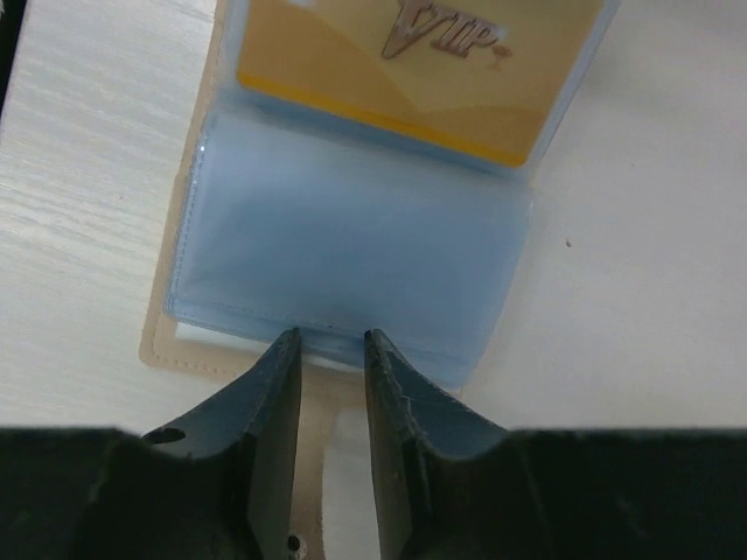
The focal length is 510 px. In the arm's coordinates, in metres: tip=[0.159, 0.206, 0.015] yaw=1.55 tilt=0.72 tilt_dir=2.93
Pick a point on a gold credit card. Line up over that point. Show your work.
Gold credit card: pixel (405, 70)
Where the gripper would land: (331, 337)
Offset right in the image ≈ 0.018 m
Offset up in the image ≈ 0.074 m
Image right, in the arm's axes = (cos(yaw), sin(yaw)) = (cos(1.55), sin(1.55)) = (0.021, 1.000)
Image up, in the arm's axes = (-sin(yaw), cos(yaw)) = (-1.000, 0.021)
Move = offset right × image right + offset up × image up = 0.018 × (0.021, 1.000) + 0.074 × (-1.000, 0.021) = (-0.074, 0.020) m
New position = tip + move = (0.159, 0.206) + (-0.074, 0.020) = (0.085, 0.226) m
Length of the move = √((-0.074)² + 0.020²) = 0.077 m
Lined up already (within 0.02 m)? 0.077 ≥ 0.02, so no
